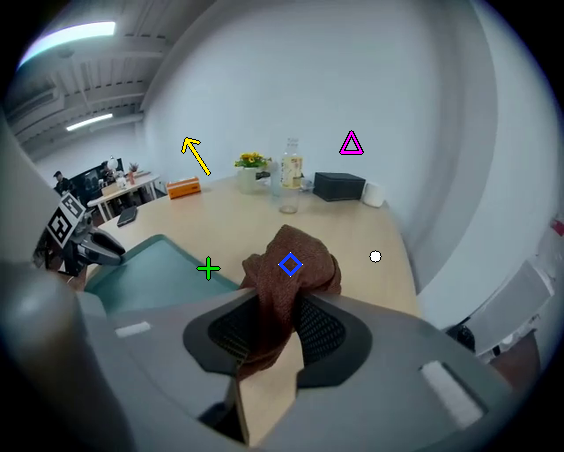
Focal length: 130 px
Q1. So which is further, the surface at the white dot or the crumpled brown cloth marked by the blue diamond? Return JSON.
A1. {"answer": "surface at the white dot"}

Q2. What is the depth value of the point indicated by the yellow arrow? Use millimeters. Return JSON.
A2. {"answer_mm": 1278}

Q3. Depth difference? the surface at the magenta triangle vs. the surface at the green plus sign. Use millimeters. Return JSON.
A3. {"answer_mm": 355}

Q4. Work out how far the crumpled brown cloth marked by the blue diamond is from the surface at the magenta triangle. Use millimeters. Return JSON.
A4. {"answer_mm": 734}

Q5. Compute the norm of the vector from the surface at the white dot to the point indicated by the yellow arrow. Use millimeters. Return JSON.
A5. {"answer_mm": 2049}

